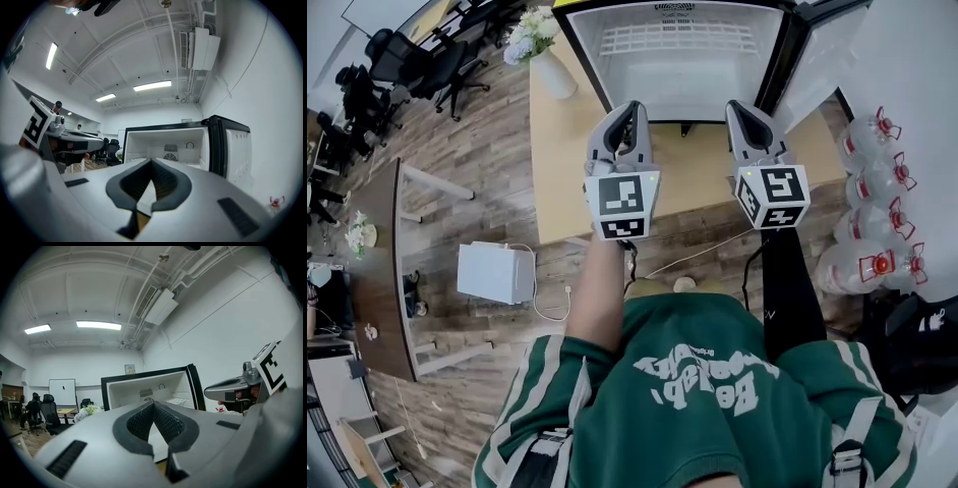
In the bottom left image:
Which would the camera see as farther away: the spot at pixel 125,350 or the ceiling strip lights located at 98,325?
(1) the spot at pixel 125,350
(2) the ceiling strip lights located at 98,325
(1) the spot at pixel 125,350
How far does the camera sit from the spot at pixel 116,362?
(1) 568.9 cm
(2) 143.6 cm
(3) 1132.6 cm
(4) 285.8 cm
(4) 285.8 cm
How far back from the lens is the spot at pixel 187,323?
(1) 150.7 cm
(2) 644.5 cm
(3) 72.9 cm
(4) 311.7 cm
(1) 150.7 cm
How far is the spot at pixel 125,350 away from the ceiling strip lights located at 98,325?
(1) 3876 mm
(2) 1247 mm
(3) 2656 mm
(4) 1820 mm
(4) 1820 mm
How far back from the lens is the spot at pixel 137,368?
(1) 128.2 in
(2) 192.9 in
(1) 128.2 in
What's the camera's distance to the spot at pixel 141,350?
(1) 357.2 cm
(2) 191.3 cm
(1) 357.2 cm
